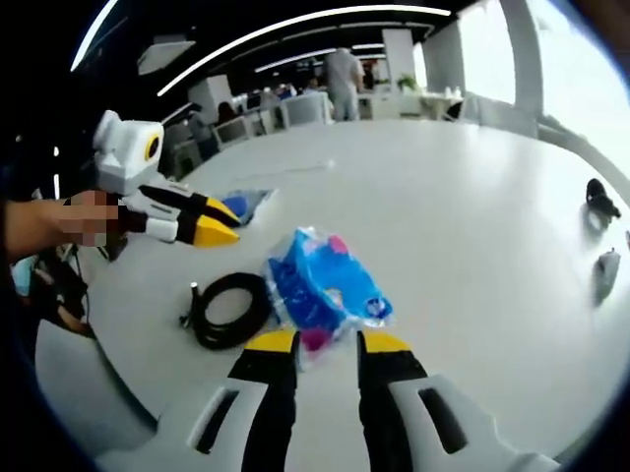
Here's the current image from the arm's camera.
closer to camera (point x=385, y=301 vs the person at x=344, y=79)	Point x=385, y=301.
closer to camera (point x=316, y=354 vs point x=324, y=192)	Point x=316, y=354.
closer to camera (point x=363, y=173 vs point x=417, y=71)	Point x=363, y=173.
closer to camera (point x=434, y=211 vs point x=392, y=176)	Point x=434, y=211.
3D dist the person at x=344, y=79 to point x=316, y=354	2766 millimetres.
